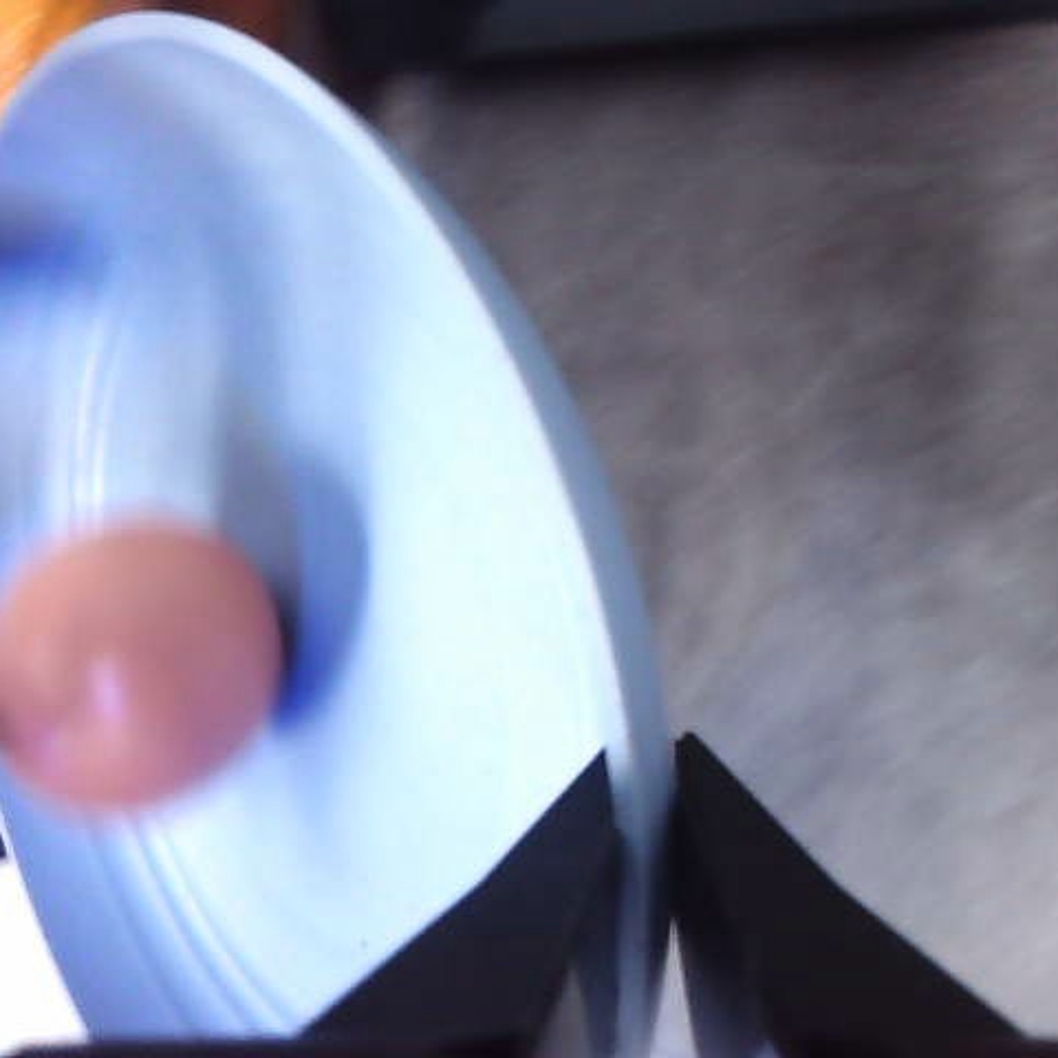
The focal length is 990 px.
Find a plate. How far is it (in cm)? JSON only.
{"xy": [223, 318], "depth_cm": 17.2}
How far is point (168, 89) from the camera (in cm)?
14.0
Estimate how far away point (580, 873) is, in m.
0.086
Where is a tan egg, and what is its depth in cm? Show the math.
Pixel: (131, 655)
Endpoints: (68, 541), (189, 784)
Size in pixels = sqrt((189 - 68)^2 + (784 - 541)^2) = 271 px
Real size: about 4.8 cm
Distance from the camera = focal length * real size / size in pixels = 990 * 4.8 / 271 = 17.5 cm
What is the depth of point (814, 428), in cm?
19.3
